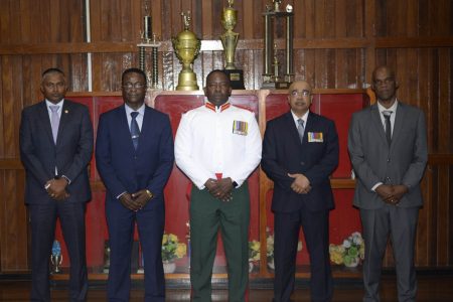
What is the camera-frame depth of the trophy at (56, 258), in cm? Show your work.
Edge pixels: (56, 239), (56, 273)
Actual size parallel to the image plane: about 31.4 cm
Size in pixels = 273 - 239 = 34 px
Focal length: about 550 px
Distance from the camera = focal length * actual size / size in pixels = 550 * 31.4 / 34 = 507.9 cm
